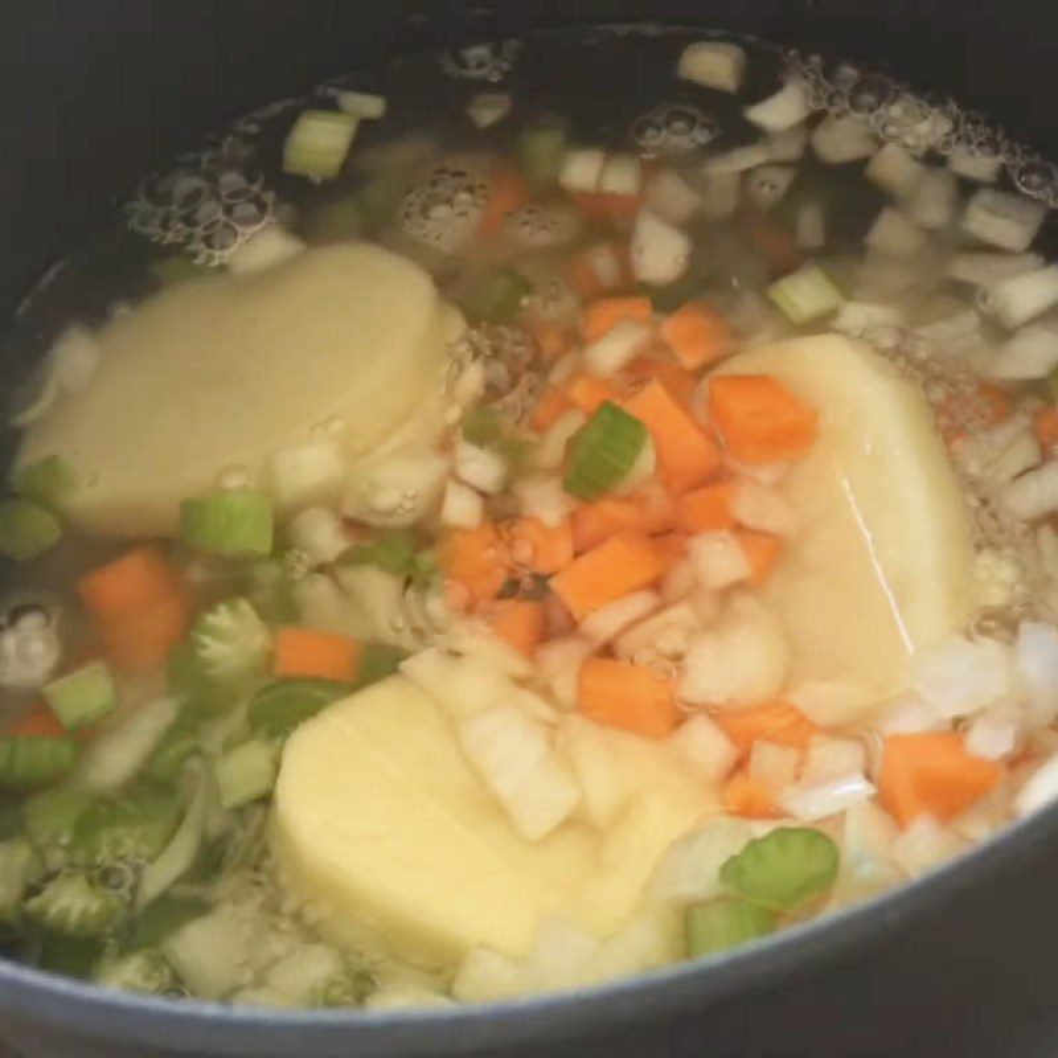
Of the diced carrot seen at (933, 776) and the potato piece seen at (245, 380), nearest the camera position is the diced carrot.
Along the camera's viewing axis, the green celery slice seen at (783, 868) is 320 millimeters out.
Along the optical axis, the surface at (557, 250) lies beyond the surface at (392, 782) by 82 millimeters.
